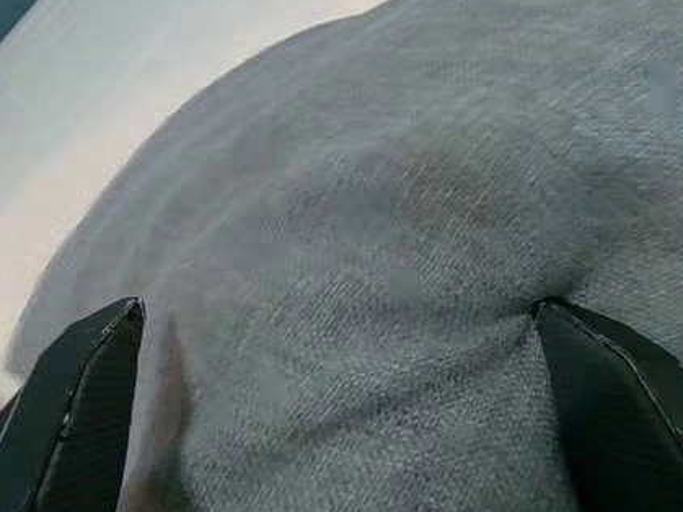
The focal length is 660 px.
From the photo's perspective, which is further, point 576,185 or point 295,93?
point 295,93

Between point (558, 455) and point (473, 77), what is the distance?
7.1cm

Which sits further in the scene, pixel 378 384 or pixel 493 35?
pixel 493 35

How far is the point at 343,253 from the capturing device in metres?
0.111

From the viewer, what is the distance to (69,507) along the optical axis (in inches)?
2.90

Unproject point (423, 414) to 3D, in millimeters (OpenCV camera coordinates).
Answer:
(12, 23, 98)

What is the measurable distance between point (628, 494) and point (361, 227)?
0.054m

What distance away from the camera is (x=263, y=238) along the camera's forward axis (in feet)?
0.407

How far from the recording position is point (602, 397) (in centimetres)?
9.2

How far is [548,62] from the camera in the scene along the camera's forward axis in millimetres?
124

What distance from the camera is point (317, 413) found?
99 mm

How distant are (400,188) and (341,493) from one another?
0.163 ft

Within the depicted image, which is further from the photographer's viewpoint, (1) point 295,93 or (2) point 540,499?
(1) point 295,93

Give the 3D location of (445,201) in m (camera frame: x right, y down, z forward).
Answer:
(0.017, -0.009, 0.110)

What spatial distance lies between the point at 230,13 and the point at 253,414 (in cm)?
49.6

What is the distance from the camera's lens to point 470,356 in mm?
102

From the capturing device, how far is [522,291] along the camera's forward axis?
0.350ft

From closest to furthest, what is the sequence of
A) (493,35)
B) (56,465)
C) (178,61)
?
(56,465) → (493,35) → (178,61)

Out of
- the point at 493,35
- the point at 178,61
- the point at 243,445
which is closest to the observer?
the point at 243,445

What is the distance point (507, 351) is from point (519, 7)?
8.6 centimetres

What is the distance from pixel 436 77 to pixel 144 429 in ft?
0.296

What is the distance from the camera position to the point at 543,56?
4.98 inches

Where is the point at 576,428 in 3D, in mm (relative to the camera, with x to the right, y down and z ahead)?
(33, 24, 97)
